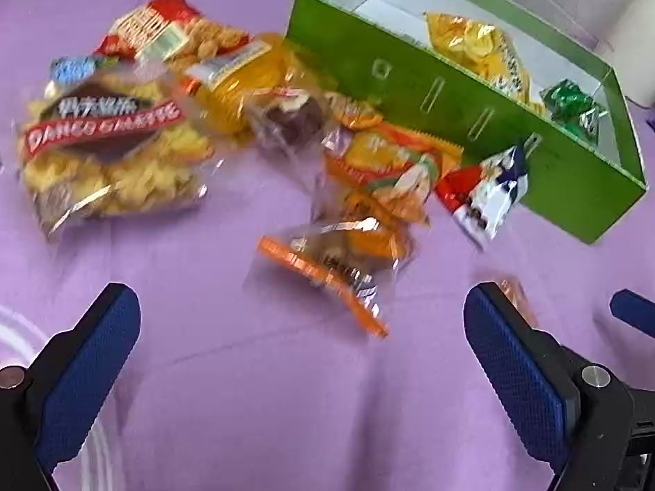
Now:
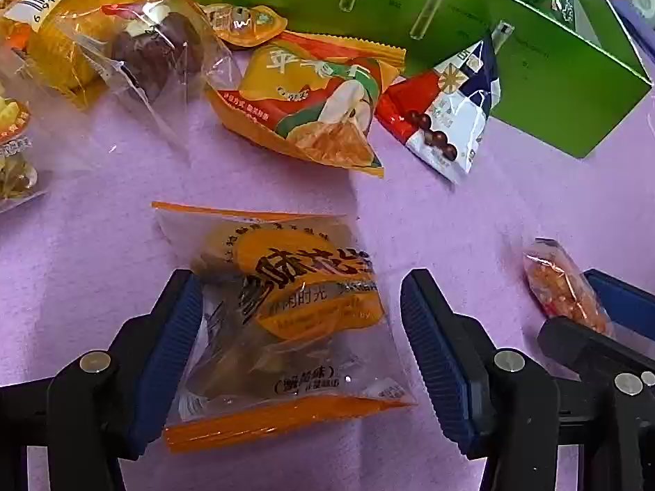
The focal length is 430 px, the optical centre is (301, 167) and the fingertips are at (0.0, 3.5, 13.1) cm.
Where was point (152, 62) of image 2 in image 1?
[296, 130]
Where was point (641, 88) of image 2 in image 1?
[638, 193]
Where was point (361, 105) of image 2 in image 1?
[424, 181]
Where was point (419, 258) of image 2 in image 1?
[452, 292]
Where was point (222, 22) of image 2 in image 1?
[337, 107]
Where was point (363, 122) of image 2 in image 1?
[424, 194]
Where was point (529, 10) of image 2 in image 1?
[555, 129]
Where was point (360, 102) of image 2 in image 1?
[424, 179]
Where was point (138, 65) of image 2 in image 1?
[287, 131]
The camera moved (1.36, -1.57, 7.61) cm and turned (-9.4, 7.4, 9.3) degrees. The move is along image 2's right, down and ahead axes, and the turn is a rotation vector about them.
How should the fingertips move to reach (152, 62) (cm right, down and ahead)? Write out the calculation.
In image 1: (296, 130)
Lens distortion: too large to triangulate
Depth by eye ~ 14.2 cm
Right of the camera ~ -5.3 cm
Down from the camera ~ -3.7 cm
Offset = (right, down, depth) - fingertips = (-5.3, -3.7, 14.2) - (0.0, 3.5, 13.1) = (-5.3, -7.2, 1.1) cm
Would the fingertips close on that exact spot? no
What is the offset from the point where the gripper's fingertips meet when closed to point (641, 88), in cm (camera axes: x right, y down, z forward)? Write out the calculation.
In image 1: (638, 193)
Lens distortion: too large to triangulate
Depth by eye ~ 16.9 cm
Right of the camera ~ 17.6 cm
Down from the camera ~ -4.1 cm
Offset = (right, down, depth) - fingertips = (17.6, -4.1, 16.9) - (0.0, 3.5, 13.1) = (17.6, -7.6, 3.8) cm
Would the fingertips close on that exact spot? no
